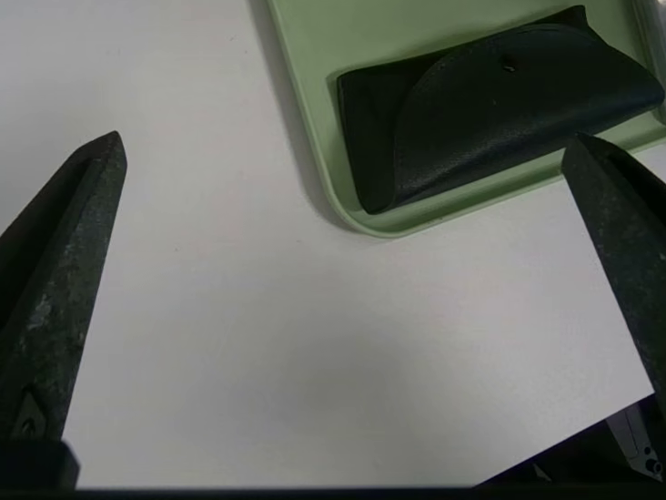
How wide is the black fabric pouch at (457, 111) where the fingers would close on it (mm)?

65 mm

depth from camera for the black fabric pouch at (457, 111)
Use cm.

28.1 cm

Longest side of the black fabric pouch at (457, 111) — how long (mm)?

161 mm

